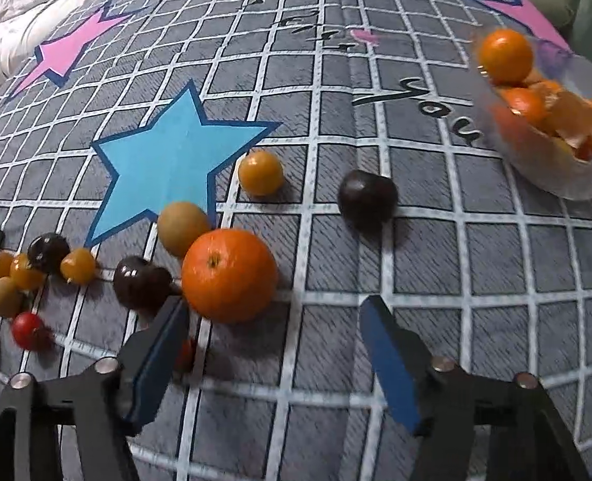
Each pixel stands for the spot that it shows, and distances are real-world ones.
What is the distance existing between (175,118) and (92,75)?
14.9 centimetres

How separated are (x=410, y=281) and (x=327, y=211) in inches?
2.00

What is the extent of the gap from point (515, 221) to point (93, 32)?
48.8 centimetres

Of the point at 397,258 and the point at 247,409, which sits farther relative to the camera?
the point at 397,258

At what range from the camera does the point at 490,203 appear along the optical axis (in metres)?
0.14

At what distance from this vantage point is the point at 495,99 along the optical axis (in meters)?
0.12

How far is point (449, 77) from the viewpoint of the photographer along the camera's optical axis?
0.18 meters

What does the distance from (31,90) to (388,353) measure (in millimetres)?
440

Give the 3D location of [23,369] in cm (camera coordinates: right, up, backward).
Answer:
(-16.3, -8.3, -12.7)

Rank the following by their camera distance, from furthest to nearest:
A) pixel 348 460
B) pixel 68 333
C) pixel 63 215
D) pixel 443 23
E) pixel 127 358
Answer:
pixel 443 23
pixel 63 215
pixel 68 333
pixel 348 460
pixel 127 358

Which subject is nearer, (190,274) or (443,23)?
(190,274)

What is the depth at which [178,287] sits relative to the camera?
142 millimetres

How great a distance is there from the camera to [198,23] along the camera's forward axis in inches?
9.64

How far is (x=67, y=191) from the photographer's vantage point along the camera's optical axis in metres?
0.18

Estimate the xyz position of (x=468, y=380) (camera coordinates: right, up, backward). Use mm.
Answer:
(46, -37, -69)

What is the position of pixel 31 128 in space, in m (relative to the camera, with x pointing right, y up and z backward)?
(-0.260, 0.108, -0.218)

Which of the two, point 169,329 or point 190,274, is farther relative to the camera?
point 190,274

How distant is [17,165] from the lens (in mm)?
198

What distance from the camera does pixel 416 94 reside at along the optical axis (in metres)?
0.18

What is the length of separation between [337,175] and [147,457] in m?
0.17

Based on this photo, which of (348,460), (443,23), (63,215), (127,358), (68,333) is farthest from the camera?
(443,23)

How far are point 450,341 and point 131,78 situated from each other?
29.2 centimetres

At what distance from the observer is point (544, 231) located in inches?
5.34
